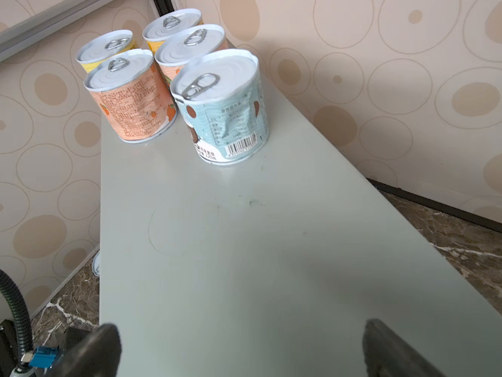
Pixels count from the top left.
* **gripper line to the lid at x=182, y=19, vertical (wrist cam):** up by 5 inches
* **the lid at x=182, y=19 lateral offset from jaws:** left by 3 inches
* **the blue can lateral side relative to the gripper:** left
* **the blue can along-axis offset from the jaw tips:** 5 inches
